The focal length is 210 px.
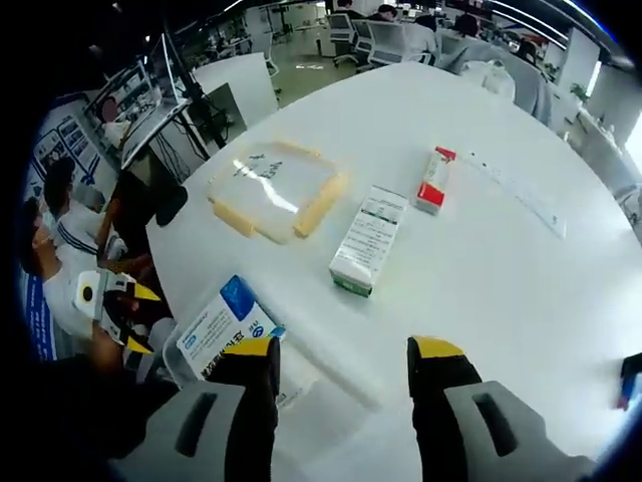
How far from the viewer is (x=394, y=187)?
1.054ft

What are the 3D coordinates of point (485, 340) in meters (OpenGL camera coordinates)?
(0.182, -0.124, -0.210)

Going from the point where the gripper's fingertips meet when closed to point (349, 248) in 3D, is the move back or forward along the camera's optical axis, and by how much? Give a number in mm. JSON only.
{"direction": "forward", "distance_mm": 97}

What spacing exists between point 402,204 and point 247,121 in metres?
1.961

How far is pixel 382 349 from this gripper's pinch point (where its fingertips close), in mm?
120

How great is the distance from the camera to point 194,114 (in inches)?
45.09

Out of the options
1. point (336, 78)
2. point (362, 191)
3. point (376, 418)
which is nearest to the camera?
point (376, 418)

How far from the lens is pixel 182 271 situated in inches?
11.19

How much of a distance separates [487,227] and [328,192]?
0.255 meters

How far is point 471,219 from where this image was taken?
11.30 inches

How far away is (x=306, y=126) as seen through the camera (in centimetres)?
41.7

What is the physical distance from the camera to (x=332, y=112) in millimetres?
436

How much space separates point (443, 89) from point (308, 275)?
696 millimetres

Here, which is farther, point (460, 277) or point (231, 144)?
point (231, 144)

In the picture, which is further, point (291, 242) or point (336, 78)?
point (336, 78)

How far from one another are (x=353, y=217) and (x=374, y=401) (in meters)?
0.244

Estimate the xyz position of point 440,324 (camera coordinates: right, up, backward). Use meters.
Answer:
(0.118, -0.098, -0.228)

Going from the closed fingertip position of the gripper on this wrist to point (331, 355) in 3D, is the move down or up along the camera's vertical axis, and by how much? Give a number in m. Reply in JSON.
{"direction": "down", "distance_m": 0.074}

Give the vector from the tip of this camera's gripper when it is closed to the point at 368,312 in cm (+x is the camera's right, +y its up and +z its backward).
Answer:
(1.8, -2.5, -11.5)

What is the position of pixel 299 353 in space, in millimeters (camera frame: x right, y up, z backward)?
(-53, -130, -226)

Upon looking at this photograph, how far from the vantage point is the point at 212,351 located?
17.4cm

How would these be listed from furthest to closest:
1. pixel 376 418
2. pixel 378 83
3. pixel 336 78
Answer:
pixel 336 78 > pixel 378 83 > pixel 376 418

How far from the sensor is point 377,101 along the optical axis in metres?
0.452

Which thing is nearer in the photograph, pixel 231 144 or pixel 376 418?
pixel 376 418

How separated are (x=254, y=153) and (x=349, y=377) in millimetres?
413

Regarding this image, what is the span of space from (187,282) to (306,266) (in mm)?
211

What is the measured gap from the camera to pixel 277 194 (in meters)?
0.315
